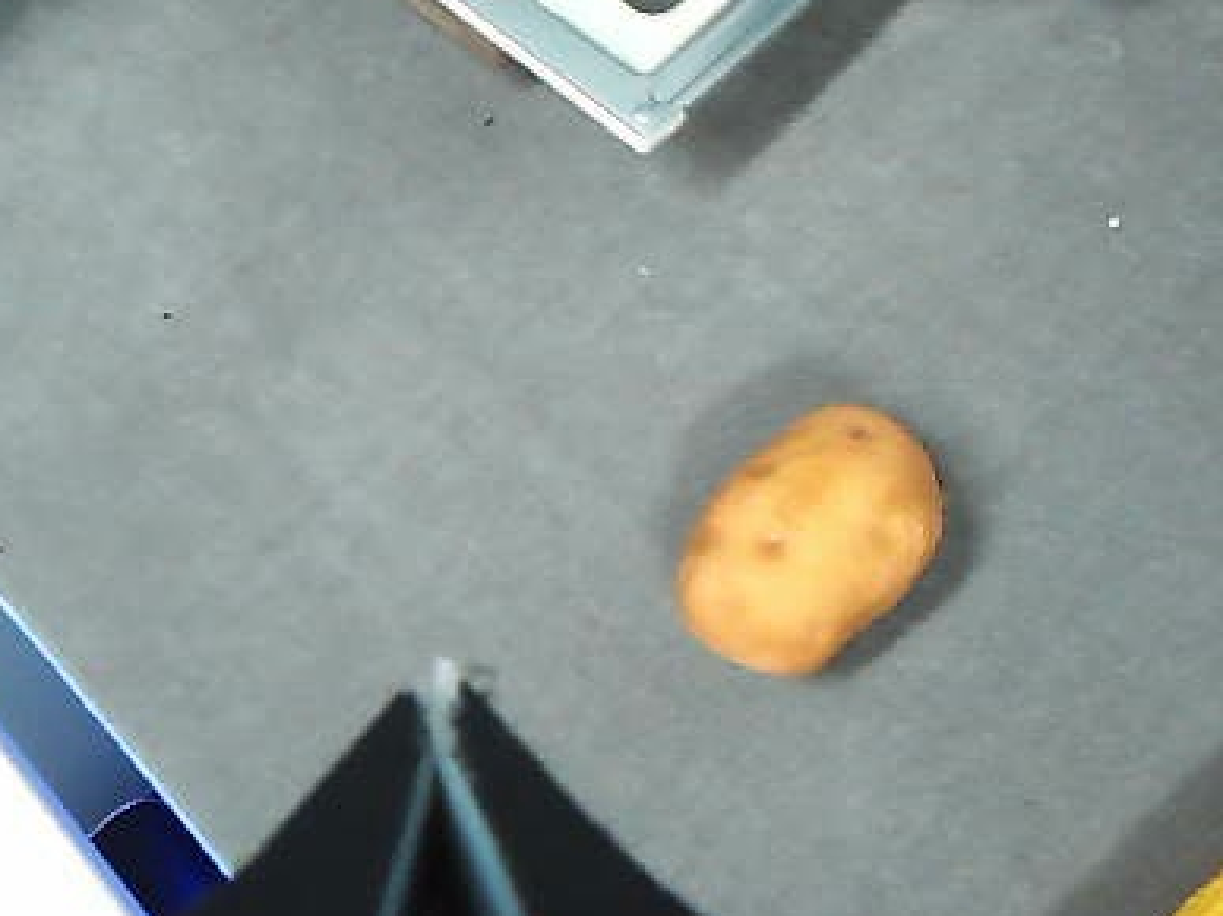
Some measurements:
Prompt: Is the orange-brown potato too big across to fit between gripper fingers set to 0.12 m? Return a boolean.
Response: False

Prompt: Identify the direction, left or right, in which the orange-brown potato must move to be horizontally centred in the picture.
Response: Left.

